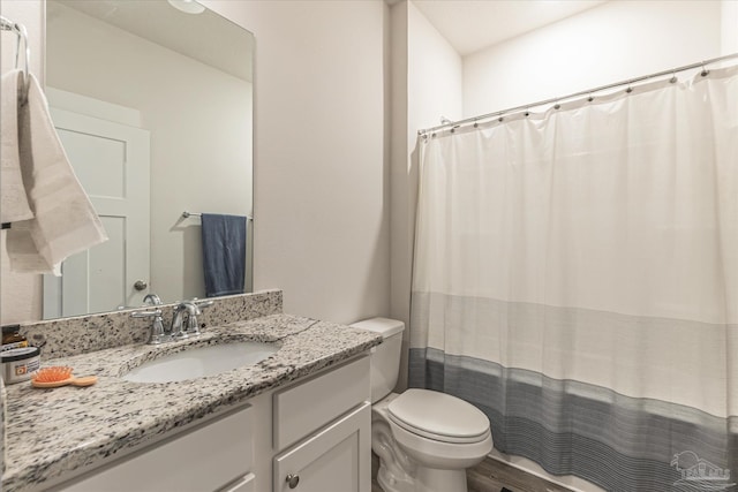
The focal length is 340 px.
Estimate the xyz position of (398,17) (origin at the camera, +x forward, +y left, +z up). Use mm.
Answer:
(2062, -179, 1392)

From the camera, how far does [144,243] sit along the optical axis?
1089mm

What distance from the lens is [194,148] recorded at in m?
1.22

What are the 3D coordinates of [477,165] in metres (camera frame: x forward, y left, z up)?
(1.87, -0.60, 0.45)

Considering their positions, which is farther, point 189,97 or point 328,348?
point 189,97

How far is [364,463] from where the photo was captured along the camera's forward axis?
1101 millimetres

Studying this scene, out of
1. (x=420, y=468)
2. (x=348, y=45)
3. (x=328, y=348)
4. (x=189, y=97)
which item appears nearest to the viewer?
(x=328, y=348)

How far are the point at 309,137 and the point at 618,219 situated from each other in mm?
1423

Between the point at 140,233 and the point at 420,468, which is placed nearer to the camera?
the point at 140,233

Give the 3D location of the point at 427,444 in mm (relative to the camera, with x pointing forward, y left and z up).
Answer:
(1362, -234, -799)

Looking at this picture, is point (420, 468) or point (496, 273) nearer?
point (420, 468)

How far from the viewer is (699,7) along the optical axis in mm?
1798

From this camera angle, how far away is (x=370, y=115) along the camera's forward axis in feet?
6.38

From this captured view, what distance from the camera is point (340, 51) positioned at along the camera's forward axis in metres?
1.74

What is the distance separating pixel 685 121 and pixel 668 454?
1.33 metres

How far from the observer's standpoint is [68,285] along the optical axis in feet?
3.04

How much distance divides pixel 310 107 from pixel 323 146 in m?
0.18

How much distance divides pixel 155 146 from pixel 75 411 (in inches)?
32.5

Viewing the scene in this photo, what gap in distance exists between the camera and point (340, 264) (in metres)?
1.75

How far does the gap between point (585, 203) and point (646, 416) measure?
0.92 m

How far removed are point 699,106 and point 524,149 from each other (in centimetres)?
64

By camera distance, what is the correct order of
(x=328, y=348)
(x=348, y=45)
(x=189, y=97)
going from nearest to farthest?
(x=328, y=348) → (x=189, y=97) → (x=348, y=45)

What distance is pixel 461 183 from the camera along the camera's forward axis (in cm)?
193
